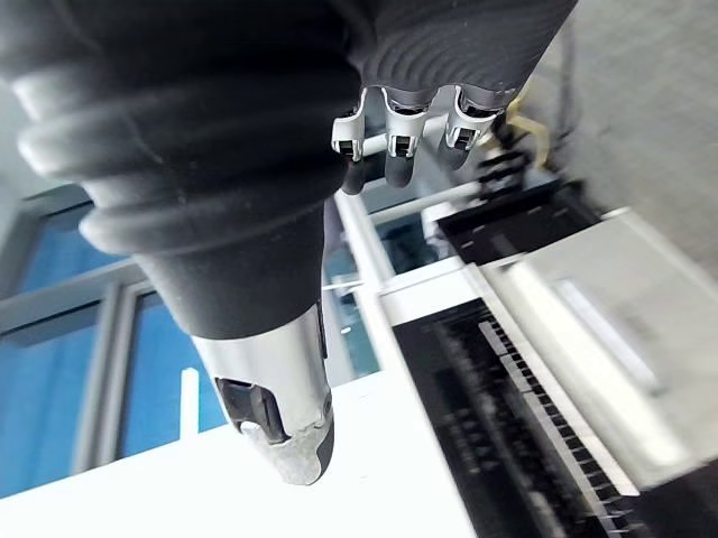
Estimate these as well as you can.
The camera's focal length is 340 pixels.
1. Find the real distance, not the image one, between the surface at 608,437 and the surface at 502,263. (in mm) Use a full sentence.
The surface at 608,437 and the surface at 502,263 are 252 mm apart.
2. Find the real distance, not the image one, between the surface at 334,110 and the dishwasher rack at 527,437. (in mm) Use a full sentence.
The surface at 334,110 and the dishwasher rack at 527,437 are 784 mm apart.
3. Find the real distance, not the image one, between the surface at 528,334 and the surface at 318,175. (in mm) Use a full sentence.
The surface at 528,334 and the surface at 318,175 are 446 mm apart.
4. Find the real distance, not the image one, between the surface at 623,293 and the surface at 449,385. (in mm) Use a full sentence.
The surface at 623,293 and the surface at 449,385 are 403 mm apart.
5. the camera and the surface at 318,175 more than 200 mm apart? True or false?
False.
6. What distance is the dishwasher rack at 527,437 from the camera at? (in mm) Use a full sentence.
The estimated depth of the dishwasher rack at 527,437 from the camera is 674 mm.
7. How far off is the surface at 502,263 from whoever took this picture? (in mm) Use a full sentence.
The z-distance from the camera to the surface at 502,263 is 515 mm.
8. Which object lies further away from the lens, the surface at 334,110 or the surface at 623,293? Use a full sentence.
As for the surface at 334,110 and the surface at 623,293, the farther away is the surface at 623,293.
